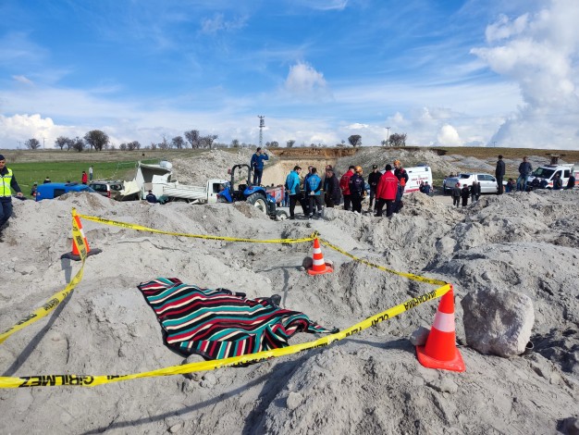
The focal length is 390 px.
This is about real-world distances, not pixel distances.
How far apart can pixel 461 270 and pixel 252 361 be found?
4546 millimetres

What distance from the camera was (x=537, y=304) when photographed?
19.0 ft

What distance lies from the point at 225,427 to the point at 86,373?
168 cm

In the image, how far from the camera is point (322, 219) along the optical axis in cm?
1073

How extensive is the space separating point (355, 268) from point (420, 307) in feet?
4.20

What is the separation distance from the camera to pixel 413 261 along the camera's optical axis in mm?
8828

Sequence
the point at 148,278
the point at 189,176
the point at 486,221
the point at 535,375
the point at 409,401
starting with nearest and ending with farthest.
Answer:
the point at 409,401 → the point at 535,375 → the point at 148,278 → the point at 486,221 → the point at 189,176

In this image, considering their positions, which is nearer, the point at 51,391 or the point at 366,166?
the point at 51,391

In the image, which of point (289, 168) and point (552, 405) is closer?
point (552, 405)

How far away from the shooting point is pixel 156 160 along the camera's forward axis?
38.2 m

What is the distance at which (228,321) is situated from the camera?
4648 millimetres

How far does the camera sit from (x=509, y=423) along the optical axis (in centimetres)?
272

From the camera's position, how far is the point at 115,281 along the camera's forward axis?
16.1 feet

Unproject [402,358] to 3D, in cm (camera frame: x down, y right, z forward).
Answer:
(115, 93, 321)

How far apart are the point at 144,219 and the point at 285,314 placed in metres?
4.97

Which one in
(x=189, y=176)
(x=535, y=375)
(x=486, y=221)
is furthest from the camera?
(x=189, y=176)

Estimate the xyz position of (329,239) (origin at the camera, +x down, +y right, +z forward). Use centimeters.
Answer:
(49, 90, 880)

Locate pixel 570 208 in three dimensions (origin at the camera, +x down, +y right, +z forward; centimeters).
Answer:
(-29, 918, 1282)

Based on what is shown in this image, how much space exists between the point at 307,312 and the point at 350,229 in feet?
15.7

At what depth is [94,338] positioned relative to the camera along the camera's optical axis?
409cm

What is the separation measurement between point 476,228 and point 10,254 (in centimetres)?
961

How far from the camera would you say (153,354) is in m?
4.11

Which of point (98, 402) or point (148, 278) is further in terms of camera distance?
point (148, 278)
